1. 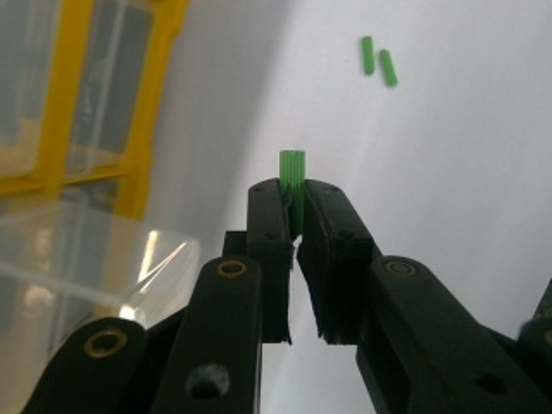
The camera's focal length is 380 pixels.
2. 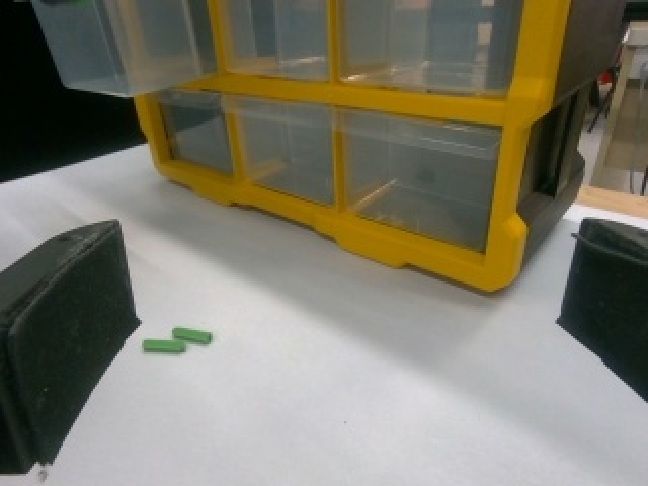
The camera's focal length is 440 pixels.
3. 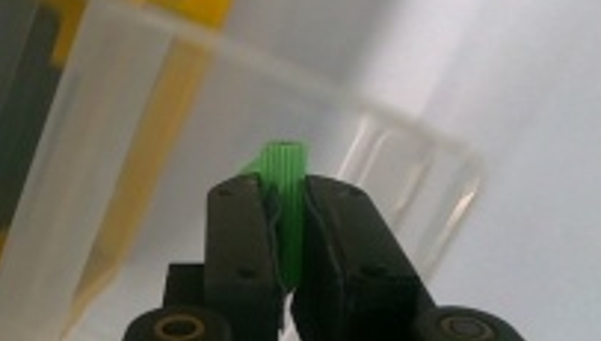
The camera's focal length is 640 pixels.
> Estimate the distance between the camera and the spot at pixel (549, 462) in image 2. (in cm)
about 18.0 cm
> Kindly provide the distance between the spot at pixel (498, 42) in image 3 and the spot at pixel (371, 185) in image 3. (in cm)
about 8.6 cm
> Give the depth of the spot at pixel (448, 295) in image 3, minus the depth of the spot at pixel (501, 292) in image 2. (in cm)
4.5 cm
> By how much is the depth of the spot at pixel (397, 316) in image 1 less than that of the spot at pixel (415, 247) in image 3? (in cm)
26.1 cm
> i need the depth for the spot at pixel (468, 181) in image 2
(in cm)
about 26.6 cm
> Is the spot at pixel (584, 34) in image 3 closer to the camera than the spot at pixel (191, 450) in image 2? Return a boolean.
false
